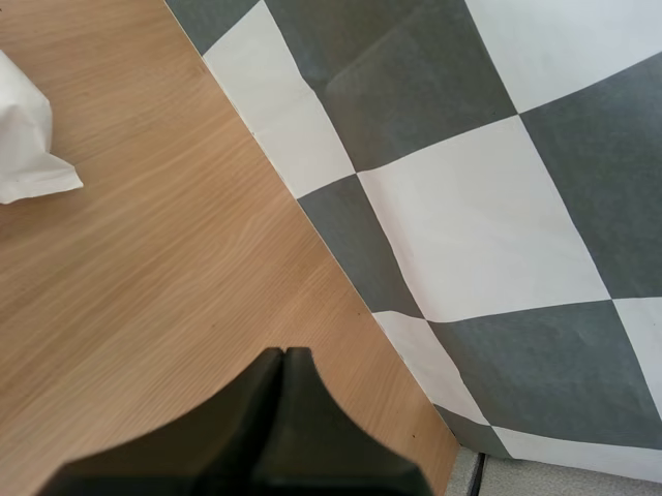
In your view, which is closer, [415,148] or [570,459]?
[415,148]

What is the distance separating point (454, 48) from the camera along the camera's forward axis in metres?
0.223

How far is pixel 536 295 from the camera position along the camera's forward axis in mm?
306

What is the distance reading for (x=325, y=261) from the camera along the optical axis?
1.362 ft

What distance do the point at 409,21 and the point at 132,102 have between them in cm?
21.1

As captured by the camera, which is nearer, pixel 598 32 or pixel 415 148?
pixel 598 32

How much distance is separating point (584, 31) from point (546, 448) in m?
0.394

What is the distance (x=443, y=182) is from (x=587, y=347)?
0.176m

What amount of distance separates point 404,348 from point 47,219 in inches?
14.10

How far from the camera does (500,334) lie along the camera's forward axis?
0.347 metres

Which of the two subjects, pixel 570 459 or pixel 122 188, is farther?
pixel 570 459

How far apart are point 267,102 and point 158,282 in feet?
0.597

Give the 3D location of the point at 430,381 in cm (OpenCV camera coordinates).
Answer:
(11.3, 15.1, 46.6)

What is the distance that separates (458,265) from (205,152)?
23.1 centimetres

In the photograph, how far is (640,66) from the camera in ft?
0.609

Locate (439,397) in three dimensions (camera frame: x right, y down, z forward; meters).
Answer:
(0.126, 0.174, 0.477)

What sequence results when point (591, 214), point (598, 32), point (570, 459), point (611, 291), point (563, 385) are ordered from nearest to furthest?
1. point (598, 32)
2. point (591, 214)
3. point (611, 291)
4. point (563, 385)
5. point (570, 459)

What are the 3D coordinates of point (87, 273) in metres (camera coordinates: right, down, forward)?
(-0.163, 0.014, 0.263)

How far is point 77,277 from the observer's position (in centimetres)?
25.8

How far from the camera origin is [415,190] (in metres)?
0.306

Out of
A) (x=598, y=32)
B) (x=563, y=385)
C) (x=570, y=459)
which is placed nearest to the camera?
(x=598, y=32)

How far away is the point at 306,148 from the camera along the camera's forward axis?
364 mm

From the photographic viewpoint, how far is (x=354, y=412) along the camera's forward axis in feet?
1.346
